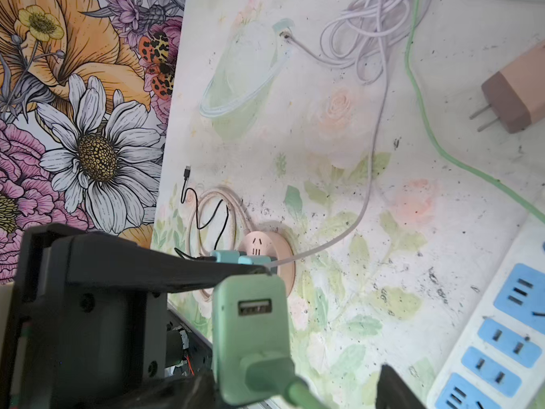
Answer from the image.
**In the gripper's own coordinates, how far up or down is the plug near (x=540, y=81) from its approach axis?
[1] 9 cm down [2] 9 cm up**
2

**Am I, at my fingertips, closer than 30 cm to the power strip?
[1] No [2] Yes**
2

**Going 10 cm along the direction the fingers point: short of the plug near (x=540, y=81) still?
[1] Yes [2] No**
1

**Checking alignment with the plug near (x=540, y=81): does the arm go left or right?
[1] right [2] left**
1

